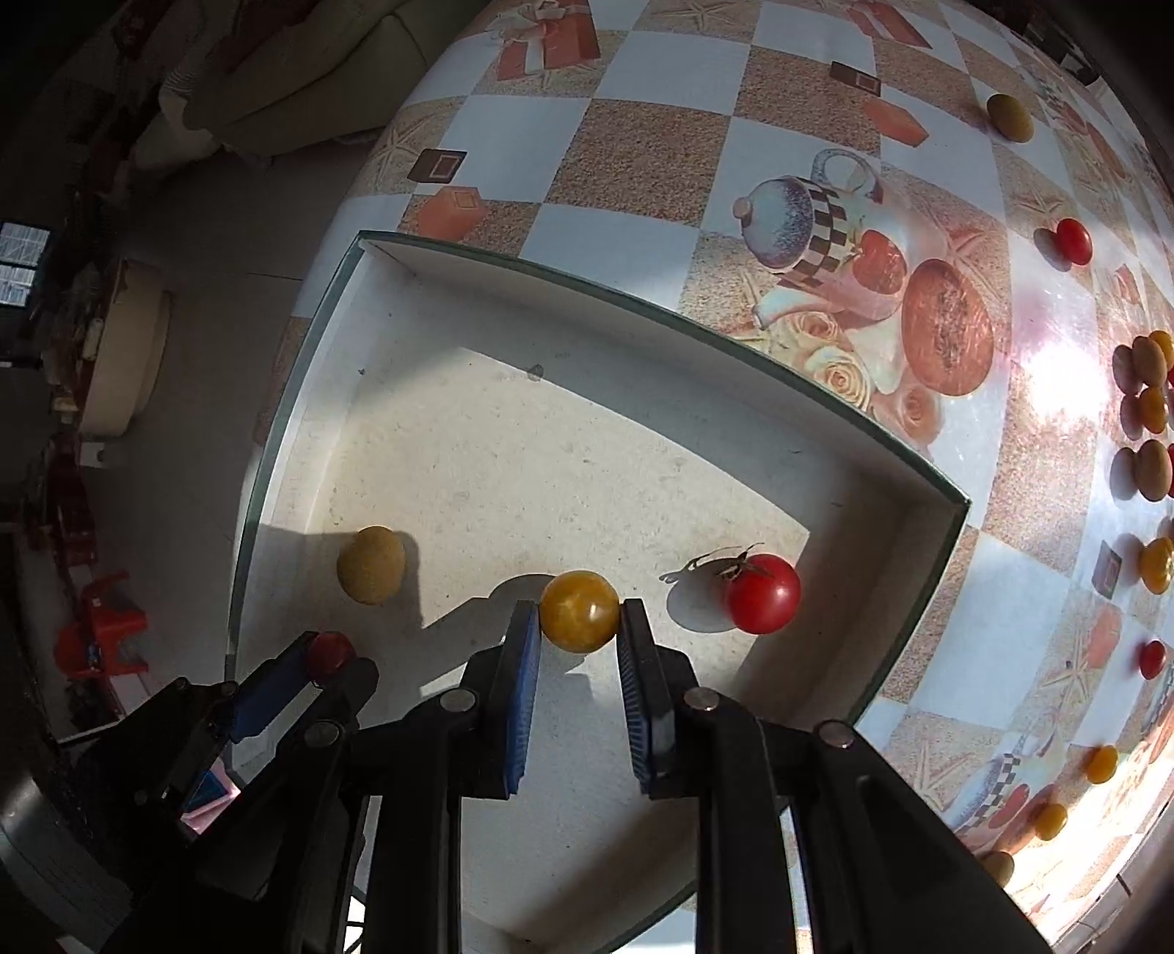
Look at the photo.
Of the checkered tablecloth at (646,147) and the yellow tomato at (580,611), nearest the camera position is the yellow tomato.
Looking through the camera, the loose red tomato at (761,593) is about 11.0cm away.
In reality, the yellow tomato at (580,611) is 2.1cm wide.
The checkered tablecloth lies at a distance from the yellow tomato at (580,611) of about 17.0cm.
